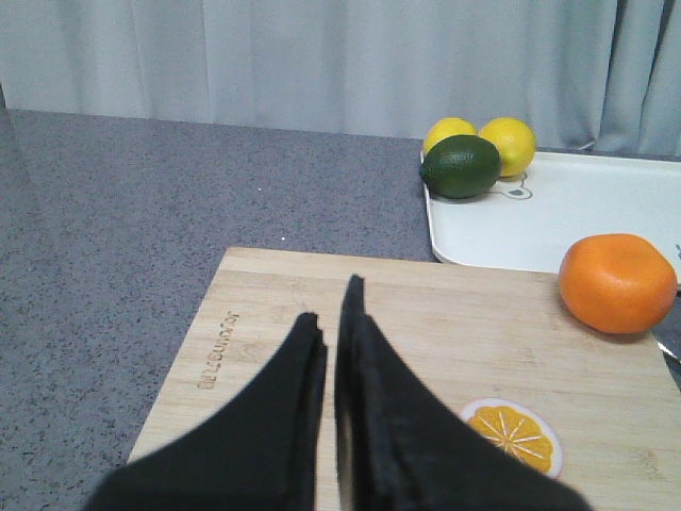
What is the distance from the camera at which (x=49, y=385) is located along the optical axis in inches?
13.37

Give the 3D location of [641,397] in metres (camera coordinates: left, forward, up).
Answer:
(-0.189, 0.331, -0.104)

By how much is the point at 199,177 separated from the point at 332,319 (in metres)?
0.306

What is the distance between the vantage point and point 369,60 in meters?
0.686

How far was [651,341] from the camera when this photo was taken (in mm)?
378

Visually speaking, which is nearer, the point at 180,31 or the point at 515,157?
the point at 515,157

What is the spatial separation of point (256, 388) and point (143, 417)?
0.899 feet

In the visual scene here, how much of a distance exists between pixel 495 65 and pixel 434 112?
95 mm

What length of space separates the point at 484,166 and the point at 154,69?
0.464 m

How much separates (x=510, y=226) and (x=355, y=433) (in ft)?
1.569

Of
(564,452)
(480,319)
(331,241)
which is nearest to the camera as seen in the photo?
(564,452)

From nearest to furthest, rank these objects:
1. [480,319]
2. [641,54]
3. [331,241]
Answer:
[480,319] → [331,241] → [641,54]

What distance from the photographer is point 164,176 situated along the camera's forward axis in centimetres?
60.4

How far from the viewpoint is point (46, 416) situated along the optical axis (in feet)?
1.048

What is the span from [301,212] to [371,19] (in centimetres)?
28.2

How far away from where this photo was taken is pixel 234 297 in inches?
15.57

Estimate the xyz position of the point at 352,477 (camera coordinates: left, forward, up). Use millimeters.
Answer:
(-2, 89, -42)

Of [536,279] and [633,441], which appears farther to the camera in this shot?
[536,279]

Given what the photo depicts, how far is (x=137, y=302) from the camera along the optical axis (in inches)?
16.25

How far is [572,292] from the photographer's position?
0.376 metres

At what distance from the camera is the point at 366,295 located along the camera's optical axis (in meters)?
0.405

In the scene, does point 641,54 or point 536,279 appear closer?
point 536,279

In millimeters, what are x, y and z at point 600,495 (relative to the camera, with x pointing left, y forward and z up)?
(-135, 273, -137)
